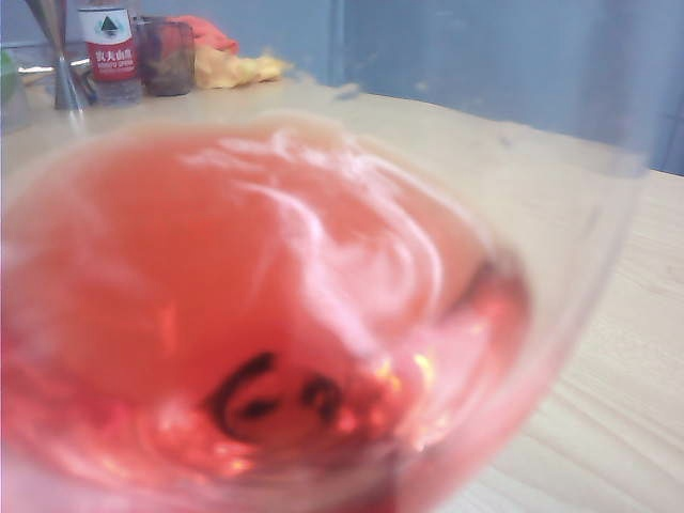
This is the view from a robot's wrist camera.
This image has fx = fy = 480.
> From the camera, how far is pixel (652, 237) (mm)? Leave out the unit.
370
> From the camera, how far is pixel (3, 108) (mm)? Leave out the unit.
578
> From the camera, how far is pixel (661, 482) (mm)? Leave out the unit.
185
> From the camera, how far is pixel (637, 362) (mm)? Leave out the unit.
246
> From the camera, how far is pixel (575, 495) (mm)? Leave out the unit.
181
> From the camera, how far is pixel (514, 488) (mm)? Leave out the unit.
184
